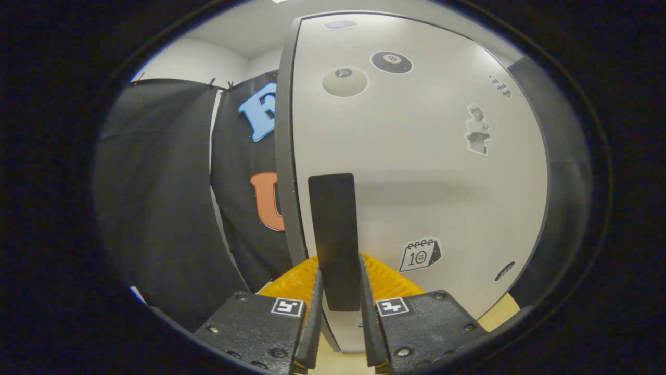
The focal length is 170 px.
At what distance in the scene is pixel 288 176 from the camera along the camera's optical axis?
163mm

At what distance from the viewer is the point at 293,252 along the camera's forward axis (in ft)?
0.560

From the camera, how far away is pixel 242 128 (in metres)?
0.745

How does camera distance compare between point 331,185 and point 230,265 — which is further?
point 230,265

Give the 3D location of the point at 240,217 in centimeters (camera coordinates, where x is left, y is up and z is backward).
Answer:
(49.5, -16.7, -73.8)

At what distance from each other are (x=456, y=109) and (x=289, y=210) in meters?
0.225

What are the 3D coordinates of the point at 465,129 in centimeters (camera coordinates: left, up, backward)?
(-13.9, 7.5, -13.0)

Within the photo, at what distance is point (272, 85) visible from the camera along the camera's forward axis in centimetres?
73.3

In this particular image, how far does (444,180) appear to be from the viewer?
13.9cm

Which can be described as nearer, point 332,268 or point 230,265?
point 332,268

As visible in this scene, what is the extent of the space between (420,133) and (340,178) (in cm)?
9.7

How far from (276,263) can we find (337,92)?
0.845 metres

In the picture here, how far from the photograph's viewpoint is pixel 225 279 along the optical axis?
66.5 cm

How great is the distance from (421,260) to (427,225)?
4.7 centimetres

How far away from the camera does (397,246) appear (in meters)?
0.151

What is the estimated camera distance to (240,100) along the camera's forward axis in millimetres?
753

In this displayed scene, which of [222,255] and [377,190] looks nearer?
[377,190]

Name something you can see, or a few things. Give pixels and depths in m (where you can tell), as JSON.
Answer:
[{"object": "black upright handle", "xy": [333, 234], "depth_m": 0.123}, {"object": "white wall", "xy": [197, 57]}]
